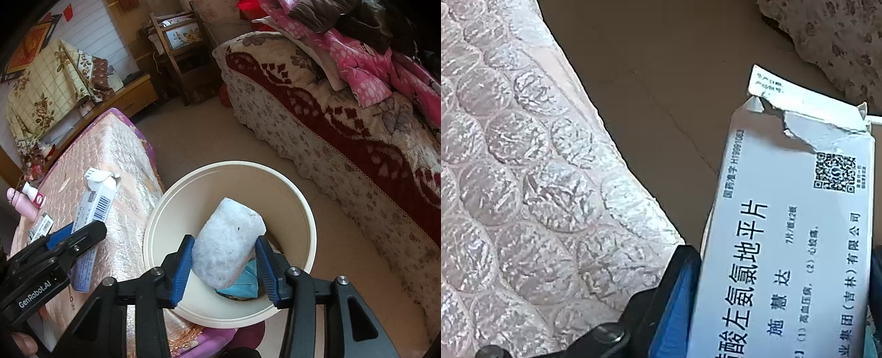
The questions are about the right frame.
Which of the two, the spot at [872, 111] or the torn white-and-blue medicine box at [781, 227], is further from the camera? The spot at [872, 111] is further.
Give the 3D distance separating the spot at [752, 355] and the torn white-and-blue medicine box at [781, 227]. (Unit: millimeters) Just about 35 mm.
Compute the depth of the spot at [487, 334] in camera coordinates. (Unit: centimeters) Maybe 15.5 cm.
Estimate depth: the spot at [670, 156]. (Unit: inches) It's about 29.7 in away.
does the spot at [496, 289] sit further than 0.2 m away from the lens no
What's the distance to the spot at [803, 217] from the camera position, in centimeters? The camera is 10.5 cm from the spot at [803, 217].
